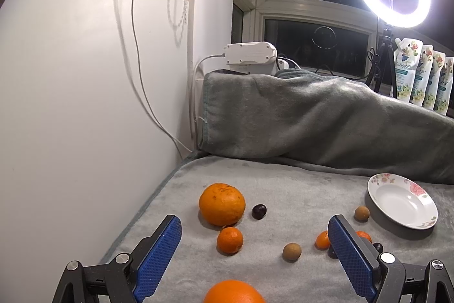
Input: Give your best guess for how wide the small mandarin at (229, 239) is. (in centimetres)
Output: about 3.5 centimetres
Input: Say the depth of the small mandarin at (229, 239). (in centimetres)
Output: about 24.4 centimetres
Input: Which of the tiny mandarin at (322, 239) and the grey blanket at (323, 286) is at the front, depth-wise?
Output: the grey blanket
